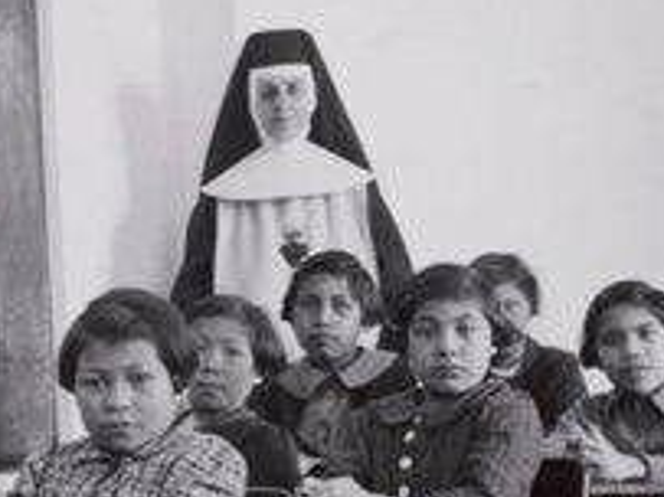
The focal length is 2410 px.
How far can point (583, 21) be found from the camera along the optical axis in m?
7.71

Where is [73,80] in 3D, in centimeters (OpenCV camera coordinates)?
(-64, -42, 601)

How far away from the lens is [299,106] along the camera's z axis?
19.7ft

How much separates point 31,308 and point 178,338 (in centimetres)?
209

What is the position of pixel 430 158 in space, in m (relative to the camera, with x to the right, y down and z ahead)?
(0.28, -0.26, 6.96)

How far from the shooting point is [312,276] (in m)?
5.71

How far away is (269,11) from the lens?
6.37 meters

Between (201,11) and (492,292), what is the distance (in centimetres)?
105

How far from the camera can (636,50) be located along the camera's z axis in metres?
8.00

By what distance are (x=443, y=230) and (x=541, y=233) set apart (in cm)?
53

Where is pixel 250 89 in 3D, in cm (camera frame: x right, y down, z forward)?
(-20, -39, 601)

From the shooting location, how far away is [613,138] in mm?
7799

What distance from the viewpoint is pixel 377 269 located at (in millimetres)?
6107

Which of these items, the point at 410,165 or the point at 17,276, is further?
the point at 410,165

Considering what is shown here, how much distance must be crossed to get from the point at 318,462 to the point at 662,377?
91 centimetres

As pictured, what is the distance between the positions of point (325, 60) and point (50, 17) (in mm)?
873

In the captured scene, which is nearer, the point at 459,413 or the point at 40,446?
the point at 459,413

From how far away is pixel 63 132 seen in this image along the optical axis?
235 inches

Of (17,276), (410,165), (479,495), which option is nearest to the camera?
(479,495)

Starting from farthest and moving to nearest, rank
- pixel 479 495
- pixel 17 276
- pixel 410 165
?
1. pixel 410 165
2. pixel 17 276
3. pixel 479 495

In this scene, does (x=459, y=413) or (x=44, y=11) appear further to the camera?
(x=44, y=11)

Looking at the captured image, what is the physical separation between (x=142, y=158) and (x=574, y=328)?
181 cm

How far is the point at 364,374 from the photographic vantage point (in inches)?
225
